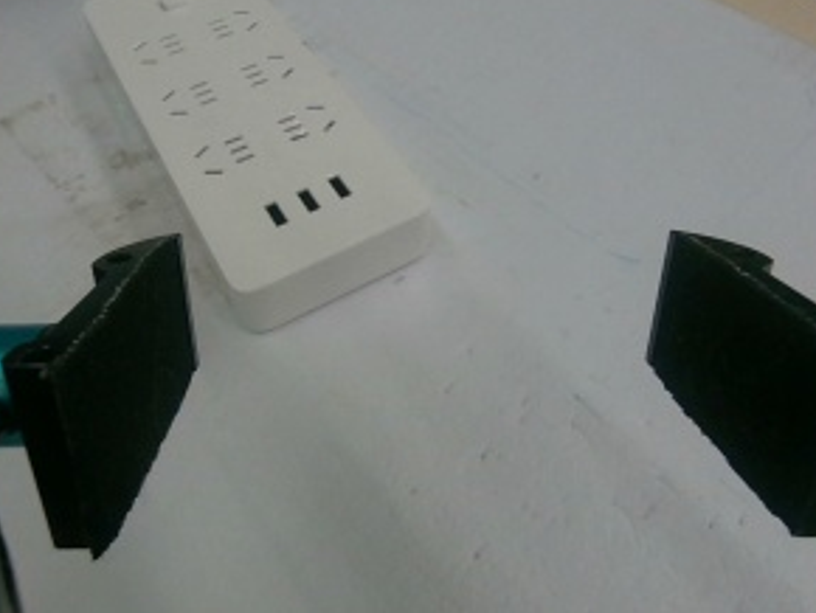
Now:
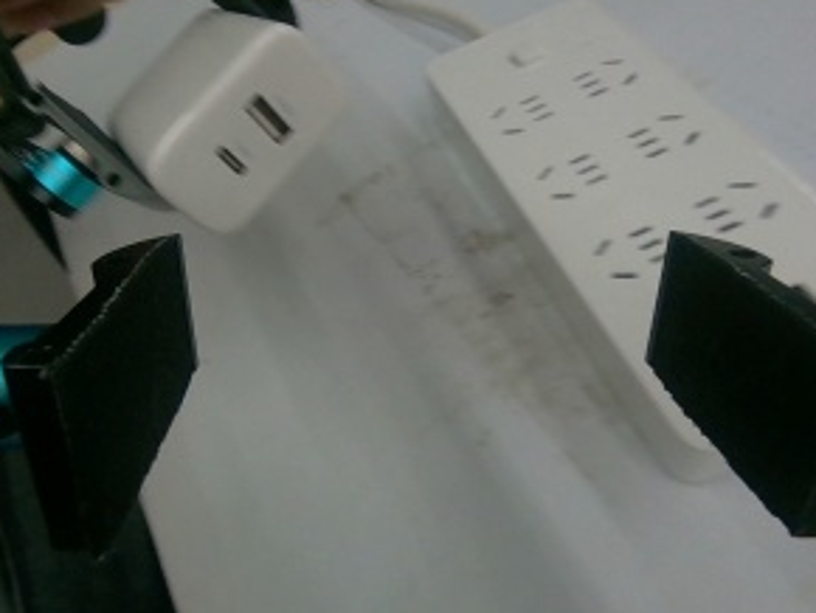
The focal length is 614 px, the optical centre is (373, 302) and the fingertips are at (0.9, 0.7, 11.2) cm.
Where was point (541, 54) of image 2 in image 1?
[185, 2]
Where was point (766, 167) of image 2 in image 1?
[335, 96]
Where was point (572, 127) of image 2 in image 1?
[198, 61]
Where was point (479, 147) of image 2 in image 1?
[118, 74]
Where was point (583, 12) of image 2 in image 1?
out of view
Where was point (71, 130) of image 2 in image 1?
out of view
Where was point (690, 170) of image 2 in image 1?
[280, 95]
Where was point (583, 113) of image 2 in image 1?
[210, 50]
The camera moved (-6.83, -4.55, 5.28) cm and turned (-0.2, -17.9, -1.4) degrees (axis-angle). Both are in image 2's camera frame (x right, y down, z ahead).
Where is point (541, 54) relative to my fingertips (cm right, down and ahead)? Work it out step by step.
Same point in image 1: (185, 2)
Lens distortion: small
With the camera's turn undone = (185, 2) rotated by (0.2, 17.9, 1.4) degrees = (389, 10)
Parallax in x = 389 - 541 = -152 px
Pixels from centre = 389 - 373 = 16 px
Depth = (focal length * move right - pixels from centre * move ahead) / parallax = (614 * (-6.83) - 16 * 5.28) / (-152) = (-4193.62 - 84.48) / (-152) = -4278.1 / (-152) = 28.1 cm
Right of the camera = (x - centre x) * depth / focal length = (541 - 373) * 28.1 / 614 = 7.7 cm
Down from the camera = (y - centre y) * depth / focal length = (54 - 302) * 28.1 / 614 = -11.3 cm
From the fingertips = (right, down, depth) - fingertips = (7.7, -11.3, 28.1) - (0.9, 0.7, 11.2) = (6.8, -12.0, 16.9) cm
Between the fingers? no
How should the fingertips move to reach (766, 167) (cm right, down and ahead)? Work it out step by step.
Same point in image 1: (335, 96)
Lens distortion: small
With the camera's turn undone = (335, 96) rotated by (0.2, 17.9, 1.4) degrees = (536, 89)
Parallax in x = 536 - 766 = -230 px
Pixels from centre = 536 - 373 = 163 px
Depth = (focal length * move right - pixels from centre * move ahead) / parallax = (614 * (-6.83) - 163 * 5.28) / (-230) = (-4193.62 - 860.64) / (-230) = -5054.26 / (-230) = 22.0 cm
Right of the camera = (x - centre x) * depth / focal length = (766 - 373) * 22.0 / 614 = 14.1 cm
Down from the camera = (y - centre y) * depth / focal length = (167 - 302) * 22.0 / 614 = -4.8 cm
From the fingertips = (right, down, depth) - fingertips = (14.1, -4.8, 22.0) - (0.9, 0.7, 11.2) = (13.2, -5.5, 10.8) cm
Between the fingers? no
